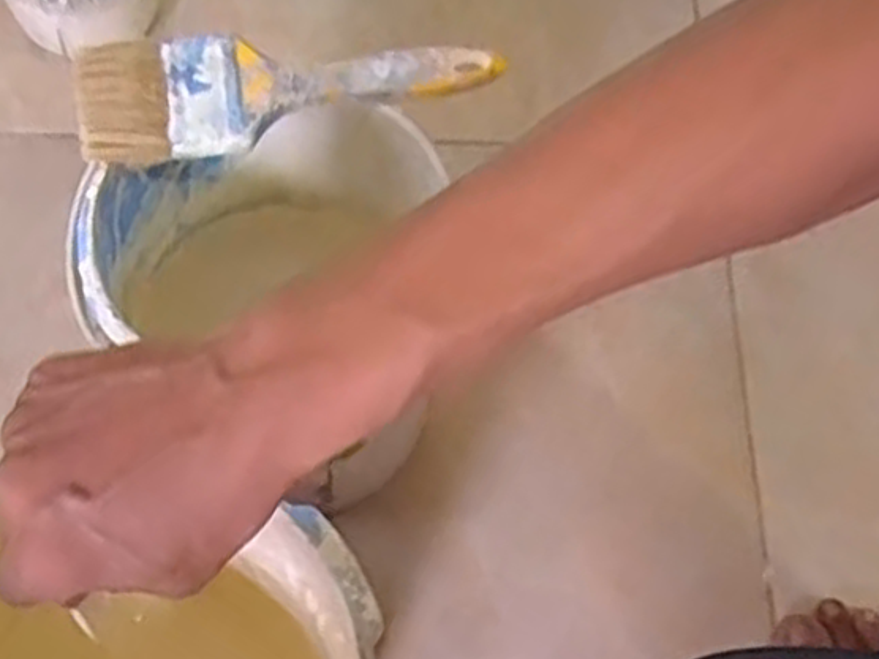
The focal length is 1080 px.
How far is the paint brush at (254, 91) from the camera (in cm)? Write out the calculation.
Opposite edges: (74, 100), (504, 66)
Physical size parallel to the image plane ≈ 20.3 cm
Size in pixels = √((504 - 74)² + (100 - 66)²) = 431 px
Depth = focal length · physical size / size in pixels = 1080 · 20.3 / 431 = 50.9 cm
